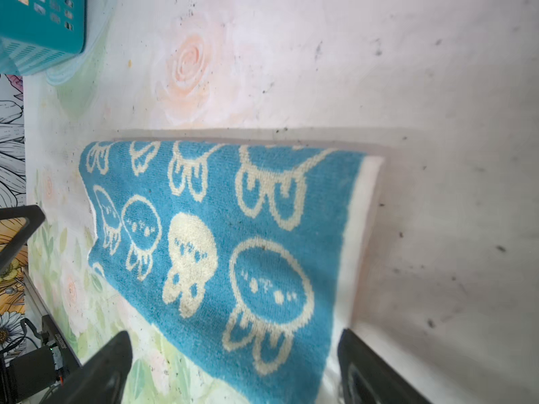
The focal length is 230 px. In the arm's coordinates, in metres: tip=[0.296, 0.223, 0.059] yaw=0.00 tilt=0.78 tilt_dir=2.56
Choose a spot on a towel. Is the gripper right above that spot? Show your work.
Towel: pixel (230, 229)
Spot straight below the gripper: (276, 307)
Offset right in the image ≈ -0.027 m
Offset up in the image ≈ 0.038 m
Image right, in the arm's axes = (cos(yaw), sin(yaw)) = (cos(0.00), sin(0.00)) = (1.000, 0.000)
Image up, in the arm's axes = (-sin(yaw), cos(yaw)) = (0.000, 1.000)
Move = offset right * image right + offset up * image up = -0.027 * (1.000, 0.000) + 0.038 * (0.000, 1.000) = (-0.027, 0.038) m
New position = tip + move = (0.296, 0.223) + (-0.027, 0.038) = (0.269, 0.261) m
Length of the move = sqrt((-0.027)^2 + 0.038^2) = 0.047 m
Lined up (within 0.02 m)? 0.047 >= 0.02, so no
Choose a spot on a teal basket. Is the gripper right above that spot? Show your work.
Teal basket: pixel (10, 37)
Spot straight below the gripper: (276, 307)
Offset right in the image ≈ -0.258 m
Offset up in the image ≈ 0.202 m
Image right, in the arm's axes = (cos(yaw), sin(yaw)) = (cos(0.00), sin(0.00)) = (1.000, 0.000)
Image up, in the arm's axes = (-sin(yaw), cos(yaw)) = (0.000, 1.000)
Move = offset right * image right + offset up * image up = -0.258 * (1.000, 0.000) + 0.202 * (0.000, 1.000) = (-0.258, 0.202) m
New position = tip + move = (0.296, 0.223) + (-0.258, 0.202) = (0.038, 0.425) m
Length of the move = sqrt((-0.258)^2 + 0.202^2) = 0.328 m
Lined up (within 0.02 m)? 0.328 >= 0.02, so no
